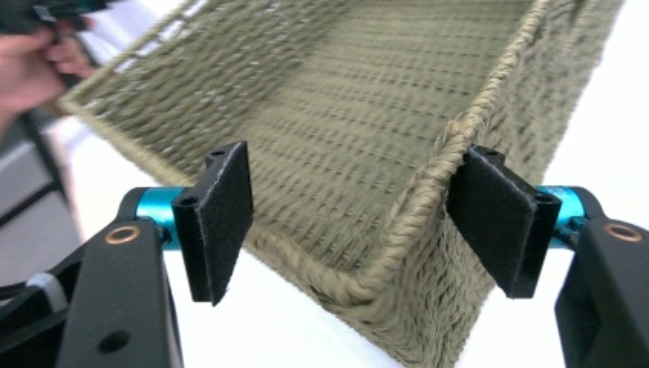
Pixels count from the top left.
How far apart, point to point, are the spot at pixel 23,236 and the spot at pixel 219,92?
Options: 135.5cm | 90.1cm | 203.7cm
Answer:
203.7cm
Quick one: the spot at pixel 323,324 nearer the lens than the spot at pixel 519,302?
Options: Yes | No
Answer:
No
farther from camera: the spot at pixel 23,236 than the spot at pixel 380,89?
Options: No | Yes
Answer:
Yes
